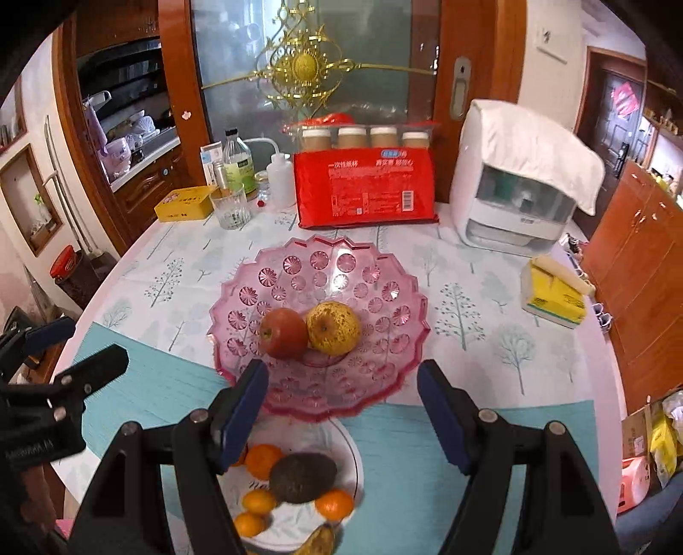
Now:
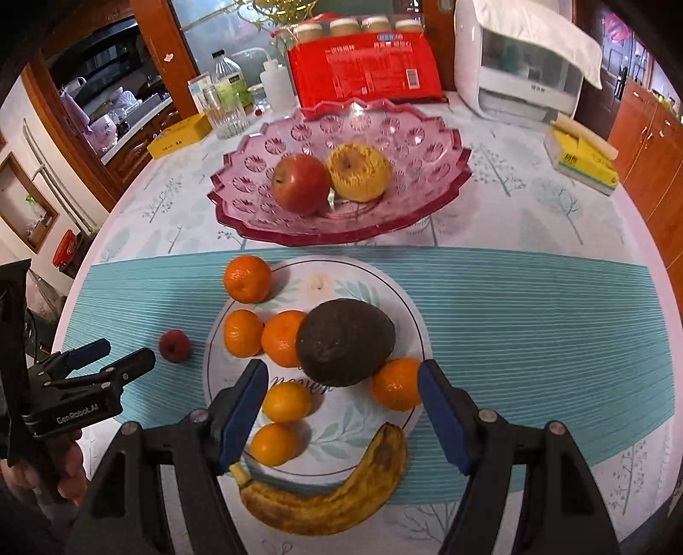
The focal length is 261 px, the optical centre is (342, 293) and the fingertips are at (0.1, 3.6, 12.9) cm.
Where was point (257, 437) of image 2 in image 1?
[238, 518]
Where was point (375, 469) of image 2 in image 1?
[311, 550]
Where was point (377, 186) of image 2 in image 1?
[346, 348]
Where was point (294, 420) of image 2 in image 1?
[263, 512]
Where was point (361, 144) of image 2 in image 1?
[339, 305]
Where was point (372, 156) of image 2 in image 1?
[345, 325]
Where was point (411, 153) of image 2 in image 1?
[383, 308]
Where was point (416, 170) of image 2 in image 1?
[383, 330]
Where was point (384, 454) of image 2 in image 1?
[318, 543]
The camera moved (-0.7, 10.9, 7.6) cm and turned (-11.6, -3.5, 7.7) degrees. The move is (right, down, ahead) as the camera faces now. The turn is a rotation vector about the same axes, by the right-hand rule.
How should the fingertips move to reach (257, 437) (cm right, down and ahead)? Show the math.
In image 1: (238, 518)
Lens distortion: too large to triangulate
Depth by eye ≈ 15.8 cm
Right of the camera ≈ -6.0 cm
Down from the camera ≈ 10.2 cm
Offset = (right, down, depth) - fingertips = (-6.0, 10.2, 15.8) - (0.1, 3.6, 12.9) = (-6.1, 6.6, 2.9) cm
Between the fingers? no
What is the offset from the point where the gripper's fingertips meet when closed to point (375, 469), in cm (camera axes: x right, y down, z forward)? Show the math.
In image 1: (311, 550)
Lens distortion: too large to triangulate
Depth by eye ≈ 13.9 cm
Right of the camera ≈ 2.1 cm
Down from the camera ≈ 11.3 cm
Offset = (right, down, depth) - fingertips = (2.1, 11.3, 13.9) - (0.1, 3.6, 12.9) = (2.0, 7.7, 1.0) cm
Between the fingers? no
